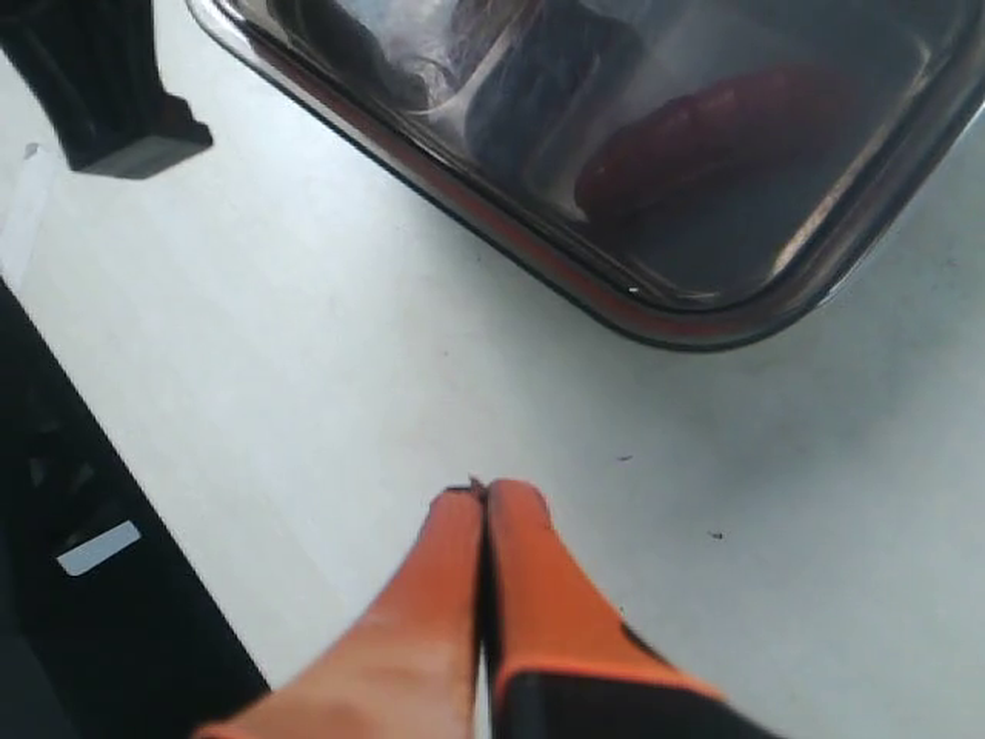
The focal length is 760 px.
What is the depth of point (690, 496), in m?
0.265
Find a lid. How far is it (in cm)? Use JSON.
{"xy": [710, 154], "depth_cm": 26.2}
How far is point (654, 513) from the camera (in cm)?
26.8
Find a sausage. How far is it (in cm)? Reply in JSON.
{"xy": [750, 122], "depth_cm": 25.7}
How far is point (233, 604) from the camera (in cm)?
30.7
